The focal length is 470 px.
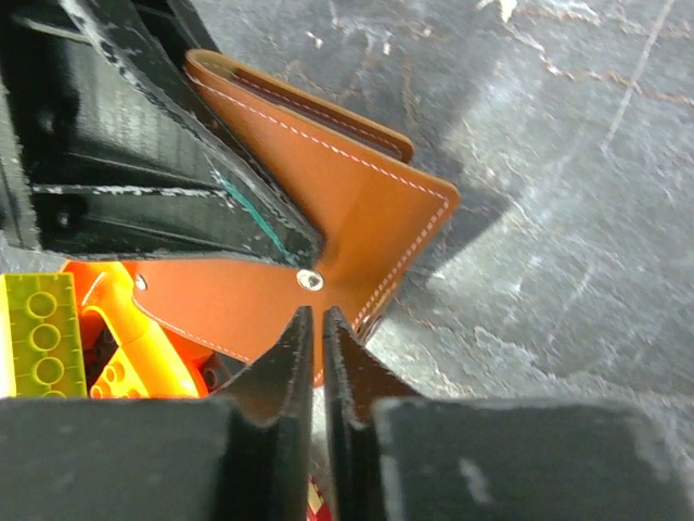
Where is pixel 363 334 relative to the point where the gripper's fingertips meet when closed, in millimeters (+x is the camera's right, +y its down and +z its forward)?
(15, 10, 22)

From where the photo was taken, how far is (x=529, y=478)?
31mm

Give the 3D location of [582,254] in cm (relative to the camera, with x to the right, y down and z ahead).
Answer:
(7.0, -0.2, 14.2)

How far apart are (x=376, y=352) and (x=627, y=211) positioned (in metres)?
0.094

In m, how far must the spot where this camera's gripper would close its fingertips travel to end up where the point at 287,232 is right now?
0.029

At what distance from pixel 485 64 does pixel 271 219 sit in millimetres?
87

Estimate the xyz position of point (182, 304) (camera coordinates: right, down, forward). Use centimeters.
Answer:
(-6.2, 1.7, 17.3)

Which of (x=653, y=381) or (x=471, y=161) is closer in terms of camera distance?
(x=653, y=381)

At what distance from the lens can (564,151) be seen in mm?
144

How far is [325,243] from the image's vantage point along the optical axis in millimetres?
147

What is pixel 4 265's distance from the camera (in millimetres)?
340

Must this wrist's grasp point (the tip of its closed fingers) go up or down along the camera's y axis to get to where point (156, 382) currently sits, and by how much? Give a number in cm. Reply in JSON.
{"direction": "down", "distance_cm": 3.7}

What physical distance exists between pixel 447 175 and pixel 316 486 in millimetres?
114

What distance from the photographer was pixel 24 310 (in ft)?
0.704

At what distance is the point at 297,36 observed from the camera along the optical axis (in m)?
0.192

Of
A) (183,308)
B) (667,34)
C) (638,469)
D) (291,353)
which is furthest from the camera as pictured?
(183,308)

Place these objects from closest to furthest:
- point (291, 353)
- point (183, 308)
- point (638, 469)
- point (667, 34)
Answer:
point (638, 469) → point (291, 353) → point (667, 34) → point (183, 308)

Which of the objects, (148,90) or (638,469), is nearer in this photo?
(638,469)

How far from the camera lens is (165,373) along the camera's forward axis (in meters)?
0.203

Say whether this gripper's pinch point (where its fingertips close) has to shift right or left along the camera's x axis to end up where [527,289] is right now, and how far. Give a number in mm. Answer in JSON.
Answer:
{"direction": "right", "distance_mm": 66}

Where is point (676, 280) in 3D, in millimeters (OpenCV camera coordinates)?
(89, 5, 131)

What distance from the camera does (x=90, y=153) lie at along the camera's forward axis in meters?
0.122

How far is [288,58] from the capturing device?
195 millimetres

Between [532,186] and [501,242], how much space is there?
2.0cm

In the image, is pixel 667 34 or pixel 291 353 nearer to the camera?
pixel 291 353

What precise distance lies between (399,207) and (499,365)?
6.3cm
